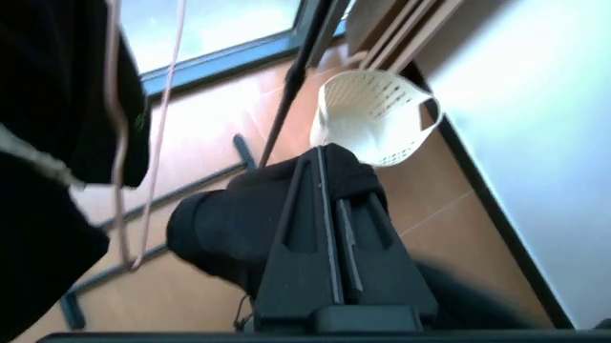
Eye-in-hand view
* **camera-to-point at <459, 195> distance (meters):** 1.42
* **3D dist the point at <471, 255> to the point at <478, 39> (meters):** 0.89
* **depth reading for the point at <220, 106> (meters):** 1.29
